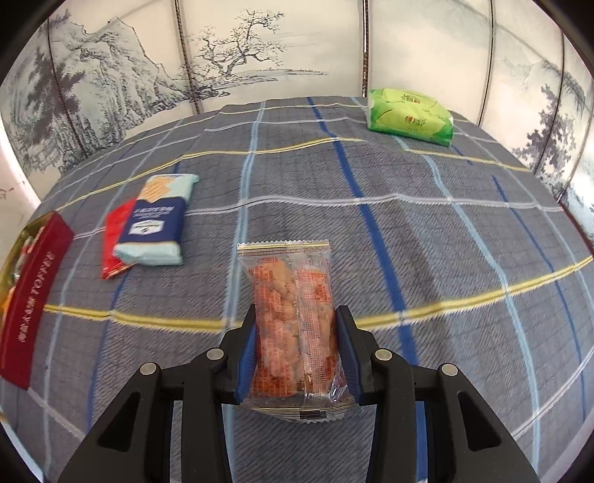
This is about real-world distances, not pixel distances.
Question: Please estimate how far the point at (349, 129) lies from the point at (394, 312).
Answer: ~279 mm

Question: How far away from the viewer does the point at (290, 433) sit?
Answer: ~89 mm

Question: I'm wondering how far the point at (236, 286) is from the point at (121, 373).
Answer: ~108 mm

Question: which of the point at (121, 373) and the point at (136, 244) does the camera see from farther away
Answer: the point at (136, 244)

